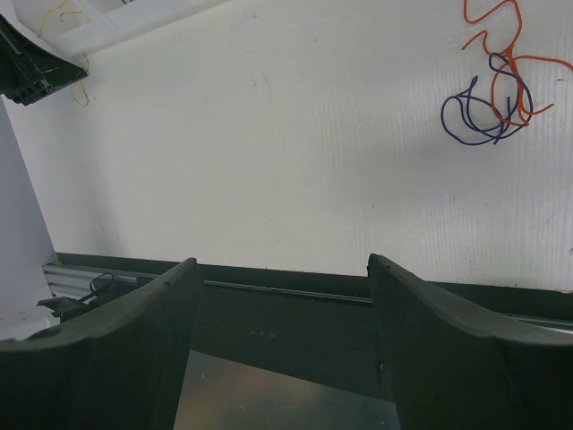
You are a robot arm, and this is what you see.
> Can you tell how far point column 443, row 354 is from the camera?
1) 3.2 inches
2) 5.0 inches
1
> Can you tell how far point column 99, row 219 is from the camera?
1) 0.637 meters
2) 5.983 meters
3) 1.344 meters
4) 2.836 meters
1
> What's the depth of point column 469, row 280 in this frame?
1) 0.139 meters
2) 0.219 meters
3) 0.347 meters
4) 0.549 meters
3
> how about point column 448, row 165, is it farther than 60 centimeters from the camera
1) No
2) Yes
1
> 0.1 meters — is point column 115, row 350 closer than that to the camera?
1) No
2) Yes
2
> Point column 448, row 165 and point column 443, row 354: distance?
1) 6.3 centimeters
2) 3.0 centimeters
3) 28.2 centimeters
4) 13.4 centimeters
3
